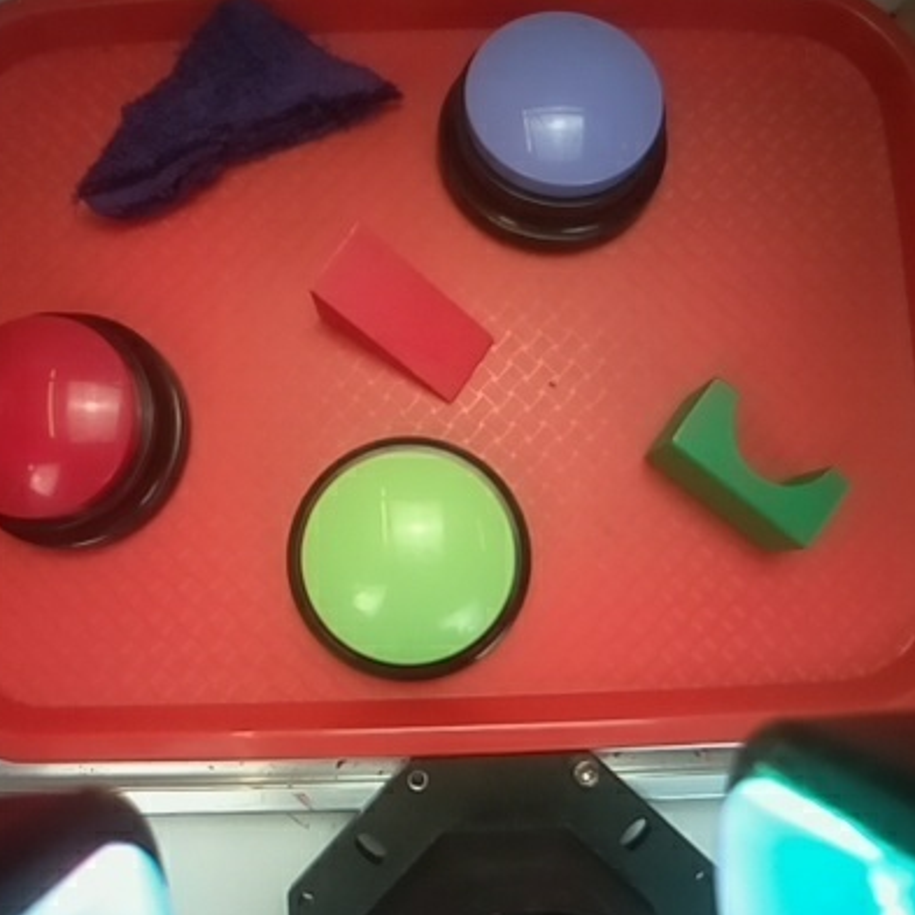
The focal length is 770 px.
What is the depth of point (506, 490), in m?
0.272
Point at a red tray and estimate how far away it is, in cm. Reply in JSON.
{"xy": [909, 345], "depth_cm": 29.8}
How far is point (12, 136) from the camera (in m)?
0.293
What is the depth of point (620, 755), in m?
0.284
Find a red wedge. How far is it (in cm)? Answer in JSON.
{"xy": [406, 310], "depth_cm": 27.4}
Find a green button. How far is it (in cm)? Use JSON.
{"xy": [410, 557], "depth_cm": 25.3}
